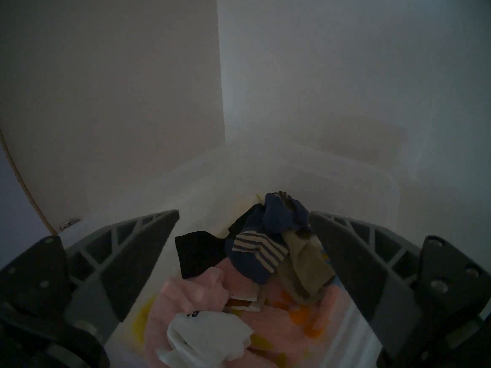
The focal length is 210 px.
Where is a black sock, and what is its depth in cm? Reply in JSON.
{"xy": [195, 249], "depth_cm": 33.2}
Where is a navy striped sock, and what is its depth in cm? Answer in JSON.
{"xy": [257, 249], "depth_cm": 29.4}
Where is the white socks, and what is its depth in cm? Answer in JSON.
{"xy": [207, 336], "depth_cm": 19.6}
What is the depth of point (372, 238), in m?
0.071
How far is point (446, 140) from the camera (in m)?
0.315
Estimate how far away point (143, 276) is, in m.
0.077
